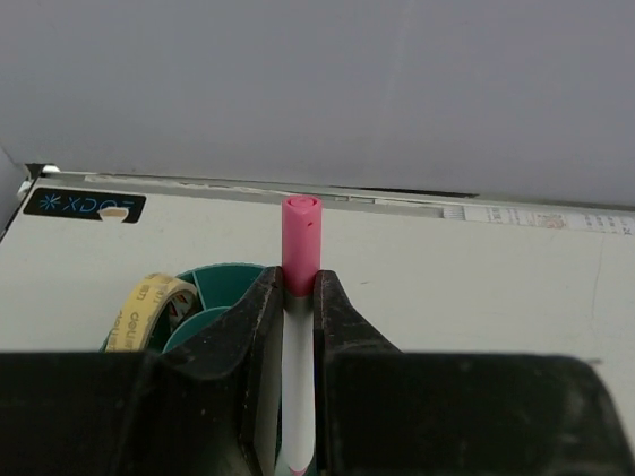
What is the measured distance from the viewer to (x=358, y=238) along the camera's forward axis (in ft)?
1.397

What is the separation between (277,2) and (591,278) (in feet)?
1.210

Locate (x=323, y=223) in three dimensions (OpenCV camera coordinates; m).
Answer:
(0.006, -0.014, 0.434)

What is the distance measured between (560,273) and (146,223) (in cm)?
39.4

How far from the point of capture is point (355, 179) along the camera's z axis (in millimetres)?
480

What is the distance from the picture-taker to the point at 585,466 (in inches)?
1.17

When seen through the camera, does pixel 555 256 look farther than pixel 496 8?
Yes

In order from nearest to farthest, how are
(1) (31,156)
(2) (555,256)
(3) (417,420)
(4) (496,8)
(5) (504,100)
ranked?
(3) (417,420)
(4) (496,8)
(5) (504,100)
(2) (555,256)
(1) (31,156)

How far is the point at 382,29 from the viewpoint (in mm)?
343

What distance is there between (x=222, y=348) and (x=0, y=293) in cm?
38.0

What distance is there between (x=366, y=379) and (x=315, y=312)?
71 mm

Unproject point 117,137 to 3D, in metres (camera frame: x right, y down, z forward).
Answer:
(-0.199, -0.100, 0.437)

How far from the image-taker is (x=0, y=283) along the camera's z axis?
1.230 feet

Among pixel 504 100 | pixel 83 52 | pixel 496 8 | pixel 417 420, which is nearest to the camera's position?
pixel 417 420

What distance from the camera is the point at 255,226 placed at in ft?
1.395

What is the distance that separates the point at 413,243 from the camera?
426 millimetres

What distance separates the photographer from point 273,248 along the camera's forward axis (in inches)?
16.25

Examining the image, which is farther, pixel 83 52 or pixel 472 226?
pixel 472 226

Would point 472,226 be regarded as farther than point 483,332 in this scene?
Yes

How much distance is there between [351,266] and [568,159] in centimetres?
25.1

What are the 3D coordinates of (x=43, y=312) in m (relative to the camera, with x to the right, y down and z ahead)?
(-0.224, 0.061, 0.362)

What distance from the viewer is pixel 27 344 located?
1.135 ft

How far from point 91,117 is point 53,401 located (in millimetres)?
448
